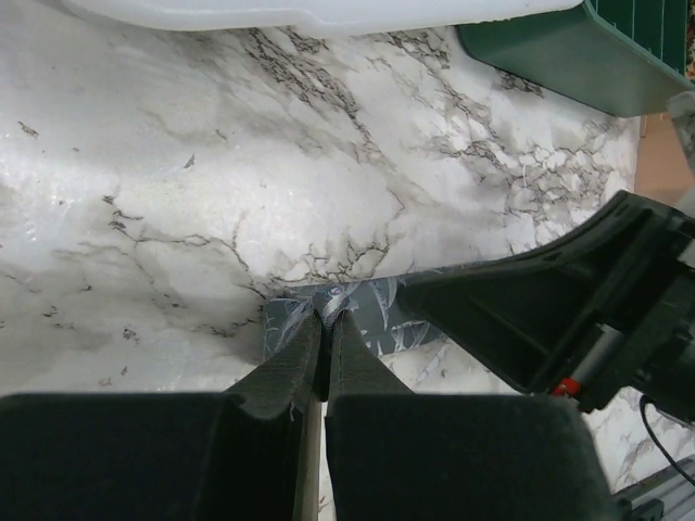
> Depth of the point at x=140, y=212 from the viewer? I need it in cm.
About 17.0 centimeters from the camera.
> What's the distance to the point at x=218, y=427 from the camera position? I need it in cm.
3.7 centimeters, roughly.
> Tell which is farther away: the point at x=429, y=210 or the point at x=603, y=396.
The point at x=429, y=210, I'd say.
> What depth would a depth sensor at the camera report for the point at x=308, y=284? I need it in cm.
I'd say 22.1 centimeters.
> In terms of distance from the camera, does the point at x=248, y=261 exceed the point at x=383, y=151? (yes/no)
No.
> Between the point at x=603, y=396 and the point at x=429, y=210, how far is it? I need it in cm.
14.4 centimeters or so.
